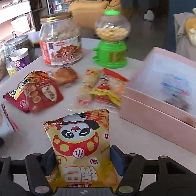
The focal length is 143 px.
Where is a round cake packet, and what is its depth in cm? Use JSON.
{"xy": [65, 76], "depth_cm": 30.7}
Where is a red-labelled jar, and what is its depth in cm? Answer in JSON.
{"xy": [60, 40], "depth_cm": 31.8}
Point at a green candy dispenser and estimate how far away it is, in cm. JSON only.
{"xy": [111, 40], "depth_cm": 30.5}
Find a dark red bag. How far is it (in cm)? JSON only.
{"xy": [36, 96], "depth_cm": 27.2}
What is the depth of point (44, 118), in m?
0.256
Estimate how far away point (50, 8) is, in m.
2.051
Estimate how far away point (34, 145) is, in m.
0.220
